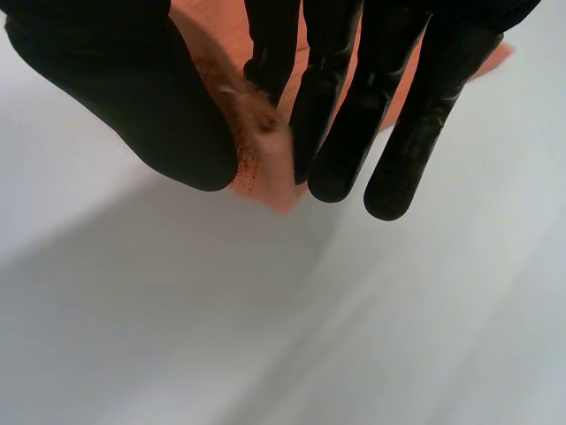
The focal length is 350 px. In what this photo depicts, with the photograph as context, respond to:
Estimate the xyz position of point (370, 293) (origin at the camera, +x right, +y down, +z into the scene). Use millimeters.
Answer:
(56, 52, 215)

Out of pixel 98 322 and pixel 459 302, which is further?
pixel 459 302

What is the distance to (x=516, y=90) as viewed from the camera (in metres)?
0.298

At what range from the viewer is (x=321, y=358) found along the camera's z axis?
0.202 m

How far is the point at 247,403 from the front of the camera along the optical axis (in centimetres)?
18.8

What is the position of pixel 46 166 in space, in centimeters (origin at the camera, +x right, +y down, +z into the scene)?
(-12.8, -2.4, 19.0)

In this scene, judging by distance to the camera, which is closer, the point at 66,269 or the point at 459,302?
the point at 66,269

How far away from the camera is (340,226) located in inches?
8.48

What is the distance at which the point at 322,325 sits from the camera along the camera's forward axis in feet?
0.666

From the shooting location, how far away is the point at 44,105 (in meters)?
0.196

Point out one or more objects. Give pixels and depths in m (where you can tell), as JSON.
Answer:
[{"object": "towel", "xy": [262, 150]}, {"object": "table", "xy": [265, 336], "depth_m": 0.196}]

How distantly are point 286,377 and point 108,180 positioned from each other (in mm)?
149

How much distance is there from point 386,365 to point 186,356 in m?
0.119

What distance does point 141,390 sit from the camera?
17.6cm

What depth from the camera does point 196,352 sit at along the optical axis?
0.186m

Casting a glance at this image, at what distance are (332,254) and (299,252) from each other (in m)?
0.022

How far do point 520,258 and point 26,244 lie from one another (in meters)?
0.323
